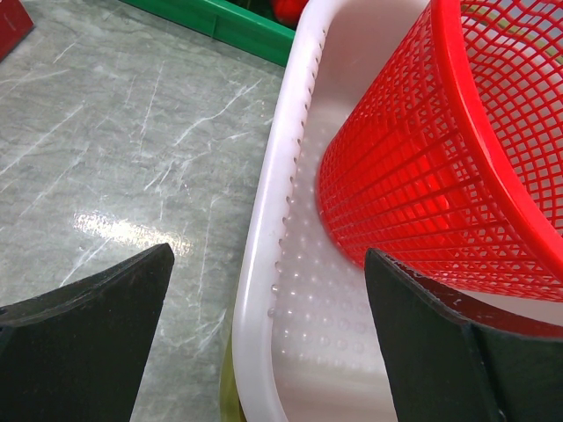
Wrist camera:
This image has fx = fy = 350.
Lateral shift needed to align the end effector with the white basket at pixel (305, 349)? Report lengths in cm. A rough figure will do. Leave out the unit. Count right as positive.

+3

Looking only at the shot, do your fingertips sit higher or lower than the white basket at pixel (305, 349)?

higher

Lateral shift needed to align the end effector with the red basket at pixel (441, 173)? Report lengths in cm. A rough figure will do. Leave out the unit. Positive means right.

+8

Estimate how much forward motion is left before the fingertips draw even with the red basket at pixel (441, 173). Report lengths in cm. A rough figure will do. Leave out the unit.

4

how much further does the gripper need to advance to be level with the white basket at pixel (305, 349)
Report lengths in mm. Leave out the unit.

25

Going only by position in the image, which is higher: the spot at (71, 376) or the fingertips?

the fingertips

